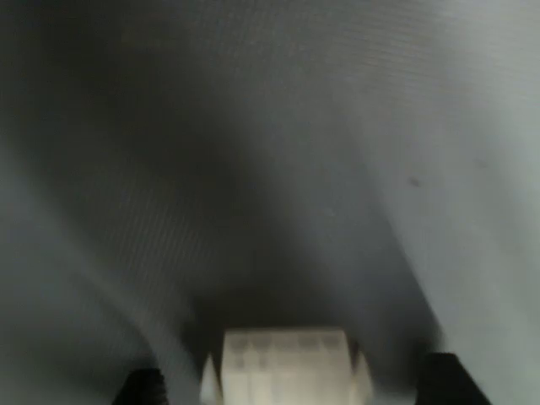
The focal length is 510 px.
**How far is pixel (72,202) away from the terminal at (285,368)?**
roughly 4.8cm

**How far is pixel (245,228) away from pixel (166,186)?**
roughly 1.6cm

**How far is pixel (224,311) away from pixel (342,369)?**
roughly 2.5cm

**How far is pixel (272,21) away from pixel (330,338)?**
roughly 5.7cm

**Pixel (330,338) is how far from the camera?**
Estimated at 9.6cm.

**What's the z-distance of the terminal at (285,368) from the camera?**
Estimated at 9.4cm.

